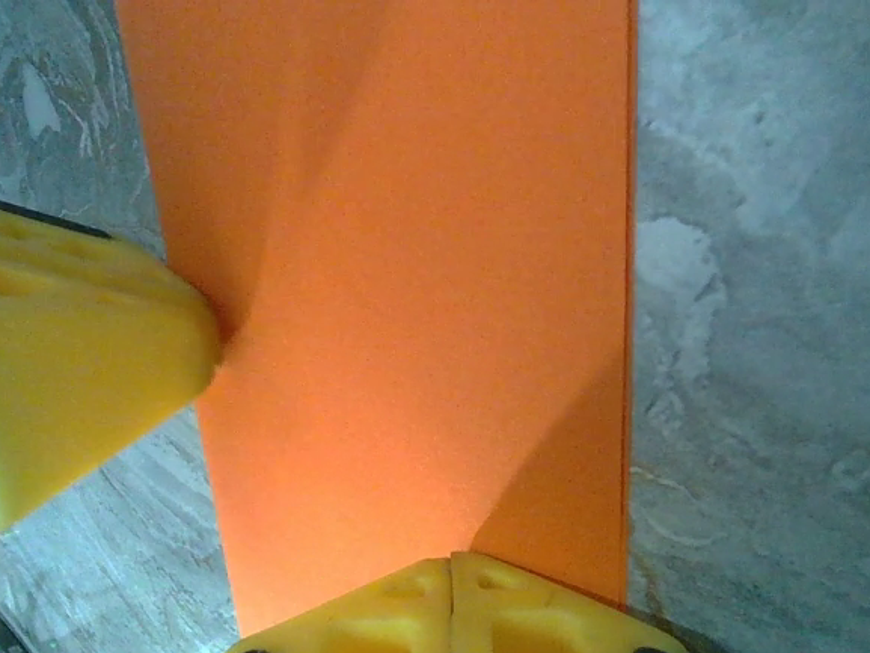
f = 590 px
Along the direction of approach, how far does the orange sheet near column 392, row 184 lie ahead of the tips (centimeters)?
=> 1.5 cm along the approach axis.
The orange sheet, left or right of the fingertips, and how much (centimeters)?
=> My estimate is 0.8 cm left.
